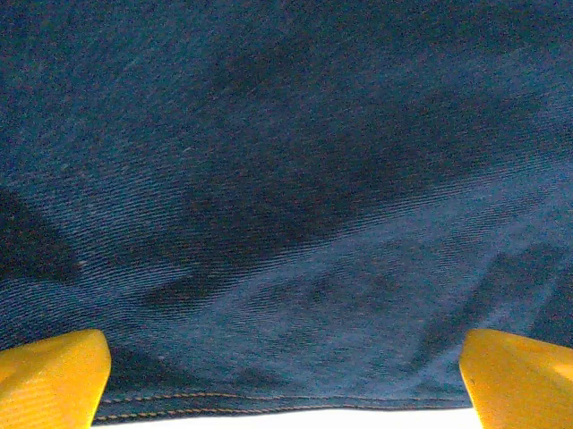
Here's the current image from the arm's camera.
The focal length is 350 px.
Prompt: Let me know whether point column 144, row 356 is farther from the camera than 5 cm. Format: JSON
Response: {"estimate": true}

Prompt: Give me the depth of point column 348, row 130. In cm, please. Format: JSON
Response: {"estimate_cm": 10.4}

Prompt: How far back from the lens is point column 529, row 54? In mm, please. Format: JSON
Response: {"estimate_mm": 111}

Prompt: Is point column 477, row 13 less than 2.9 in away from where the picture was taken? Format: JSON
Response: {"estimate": false}

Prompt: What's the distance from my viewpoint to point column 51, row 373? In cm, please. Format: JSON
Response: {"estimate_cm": 7.1}

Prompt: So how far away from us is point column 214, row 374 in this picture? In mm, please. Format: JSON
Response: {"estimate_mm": 125}

